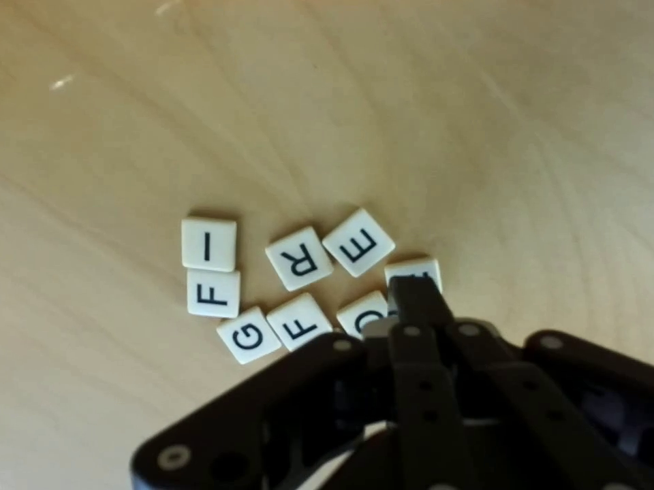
distant one of the surface at (118, 345), the surface at (33, 60) ... the surface at (118, 345)
the surface at (156, 446) distance from lens ... 8.8 centimetres
which farther the surface at (633, 75) or the surface at (125, 353) ... the surface at (125, 353)
the surface at (494, 249) depth from viewpoint ... 17.6 centimetres
the surface at (479, 100) depth estimate ... 15.8 centimetres
spatial distance the surface at (479, 100) to the surface at (125, 353) ... 16.0 centimetres
